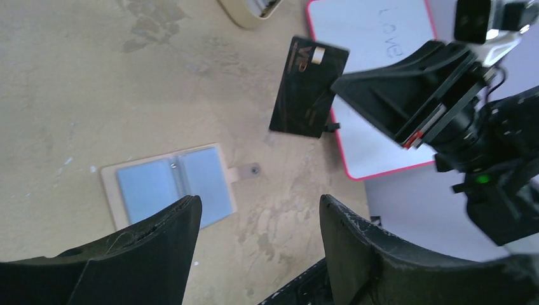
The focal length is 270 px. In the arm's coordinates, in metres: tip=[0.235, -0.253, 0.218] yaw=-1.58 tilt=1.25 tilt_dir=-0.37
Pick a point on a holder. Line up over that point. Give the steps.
Holder: pixel (208, 176)
Where the gripper would land: (119, 213)
Gap right in the image ≈ 0.102 m
Gap up in the image ≈ 0.053 m
Image right, in the arm's axes = (cos(yaw), sin(yaw)) = (cos(-1.58), sin(-1.58)) = (-0.009, -1.000)
Image up, in the arm's axes = (-sin(yaw), cos(yaw)) = (1.000, -0.009)
Move = gap right × image right + gap up × image up = 0.102 × (-0.009, -1.000) + 0.053 × (1.000, -0.009) = (0.052, -0.102) m
New position = tip + move = (0.235, -0.253) + (0.052, -0.102) = (0.287, -0.355) m
Length of the move = √(0.052² + (-0.102)²) = 0.114 m
Lined up before moving (within 0.02 m)? 0.114 ≥ 0.02, so no
